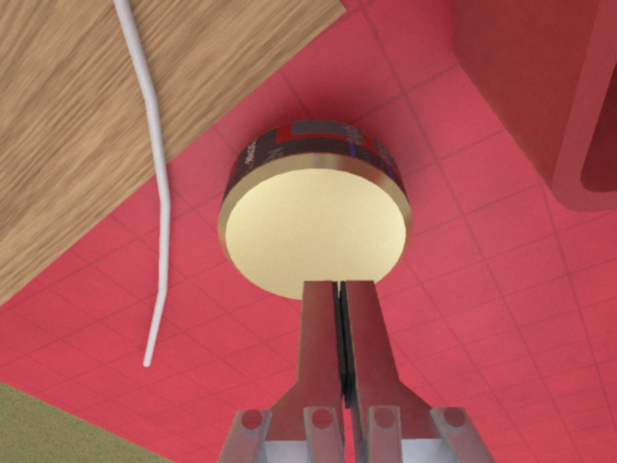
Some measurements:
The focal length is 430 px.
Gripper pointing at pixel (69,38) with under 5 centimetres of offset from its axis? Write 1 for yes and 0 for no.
0
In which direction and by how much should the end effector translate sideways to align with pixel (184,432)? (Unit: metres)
left 0.121 metres
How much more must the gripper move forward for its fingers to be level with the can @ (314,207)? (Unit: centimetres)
approximately 4.9 centimetres
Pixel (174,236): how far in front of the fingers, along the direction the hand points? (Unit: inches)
approximately 3.4 inches
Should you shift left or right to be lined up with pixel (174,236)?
left
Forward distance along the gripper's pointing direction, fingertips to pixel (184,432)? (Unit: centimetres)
approximately 9.5 centimetres
